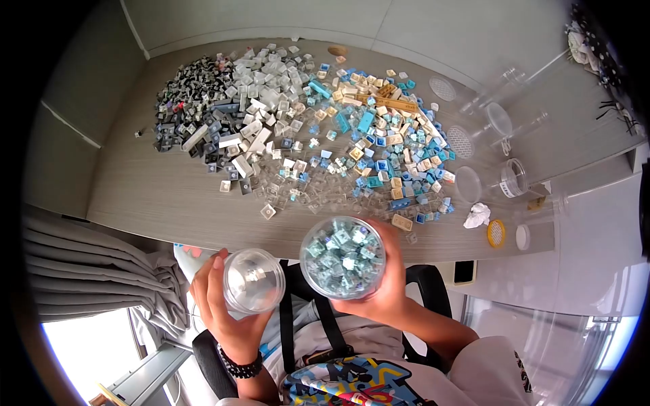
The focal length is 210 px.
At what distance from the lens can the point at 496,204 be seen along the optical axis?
0.410 meters

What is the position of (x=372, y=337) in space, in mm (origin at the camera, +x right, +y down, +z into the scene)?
(78, 286, 402)

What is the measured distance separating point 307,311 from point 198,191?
342 mm

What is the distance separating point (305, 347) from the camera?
1.190ft

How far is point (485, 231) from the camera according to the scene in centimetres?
38.4

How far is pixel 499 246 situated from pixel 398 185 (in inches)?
12.75

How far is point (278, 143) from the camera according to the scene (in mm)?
330

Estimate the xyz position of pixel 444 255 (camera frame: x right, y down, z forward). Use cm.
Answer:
(21.1, 8.9, 36.8)

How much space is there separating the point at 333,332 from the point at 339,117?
1.384ft

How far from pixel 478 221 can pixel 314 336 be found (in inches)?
16.56

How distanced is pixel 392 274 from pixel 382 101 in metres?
0.308

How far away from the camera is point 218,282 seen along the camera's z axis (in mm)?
165

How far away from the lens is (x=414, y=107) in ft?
1.127

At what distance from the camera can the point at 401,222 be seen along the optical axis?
333mm

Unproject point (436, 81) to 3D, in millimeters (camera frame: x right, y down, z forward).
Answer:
(261, -345, 433)

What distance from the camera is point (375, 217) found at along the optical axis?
13.30 inches

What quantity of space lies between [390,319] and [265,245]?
208 millimetres

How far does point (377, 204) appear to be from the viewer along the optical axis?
340mm
